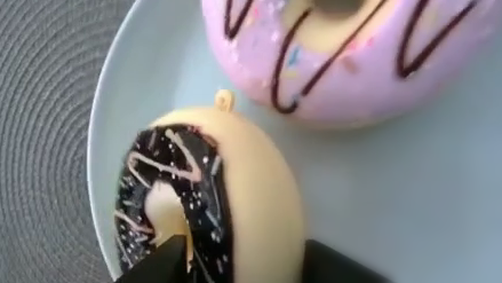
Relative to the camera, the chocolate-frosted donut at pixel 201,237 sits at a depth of 9.9cm.
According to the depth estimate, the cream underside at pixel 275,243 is 9.7cm from the camera.
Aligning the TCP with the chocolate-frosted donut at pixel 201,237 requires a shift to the left.
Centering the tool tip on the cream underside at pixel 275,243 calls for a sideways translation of 0.6cm right.
